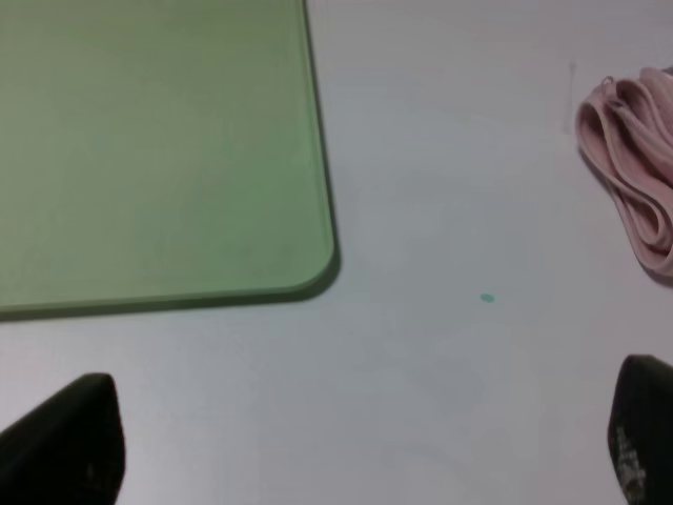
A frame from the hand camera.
Counting only the direction the gripper points, the pink cloth at (625,118) is ahead of the jaw tips by 0.345 meters.
Aligning the TCP with the pink cloth at (625,118) requires a shift to the right.
